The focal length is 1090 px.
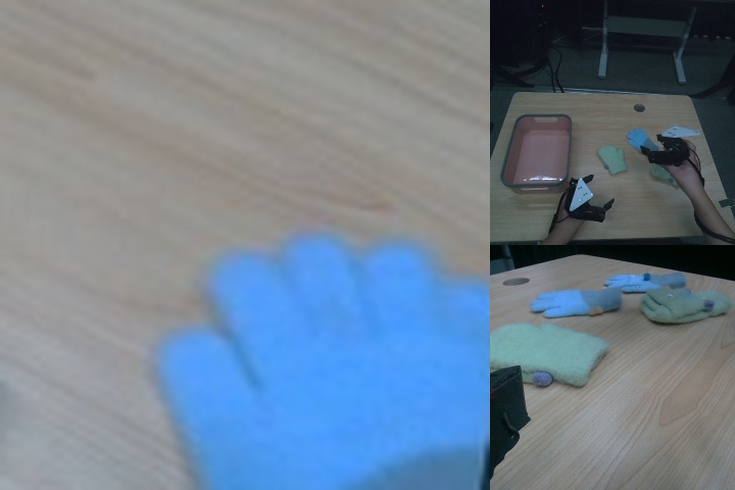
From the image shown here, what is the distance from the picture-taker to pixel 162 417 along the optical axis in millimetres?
261

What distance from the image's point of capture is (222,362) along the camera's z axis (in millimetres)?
267

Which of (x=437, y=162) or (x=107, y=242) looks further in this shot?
(x=437, y=162)

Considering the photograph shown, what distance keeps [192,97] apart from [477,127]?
0.278ft

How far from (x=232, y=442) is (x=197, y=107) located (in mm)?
122

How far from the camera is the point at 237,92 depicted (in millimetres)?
343

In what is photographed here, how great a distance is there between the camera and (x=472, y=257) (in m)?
0.311

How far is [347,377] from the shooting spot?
0.265 m

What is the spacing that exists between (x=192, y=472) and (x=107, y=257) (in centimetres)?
6.8

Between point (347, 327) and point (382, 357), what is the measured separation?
1.2 cm

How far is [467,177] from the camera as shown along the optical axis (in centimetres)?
33.2

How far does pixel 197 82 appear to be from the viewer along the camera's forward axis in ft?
1.127

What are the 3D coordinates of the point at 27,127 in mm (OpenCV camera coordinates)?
(-65, -35, 321)

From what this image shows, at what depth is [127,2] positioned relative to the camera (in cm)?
36.6

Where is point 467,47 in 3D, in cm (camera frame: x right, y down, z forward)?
(6.8, -6.2, 37.2)

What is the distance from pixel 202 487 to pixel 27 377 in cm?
5.1

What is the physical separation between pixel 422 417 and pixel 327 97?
4.89 inches

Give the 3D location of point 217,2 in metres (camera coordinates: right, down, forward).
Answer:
(-0.011, -0.081, 0.373)

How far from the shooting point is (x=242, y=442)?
0.827 ft
